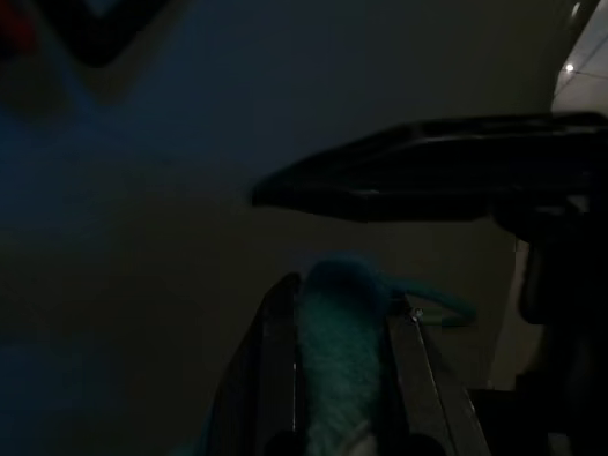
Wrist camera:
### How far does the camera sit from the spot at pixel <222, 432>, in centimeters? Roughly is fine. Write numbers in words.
seven centimetres

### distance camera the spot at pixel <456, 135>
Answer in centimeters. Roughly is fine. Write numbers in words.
ten centimetres

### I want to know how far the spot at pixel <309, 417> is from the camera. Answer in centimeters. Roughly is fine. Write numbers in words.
seven centimetres

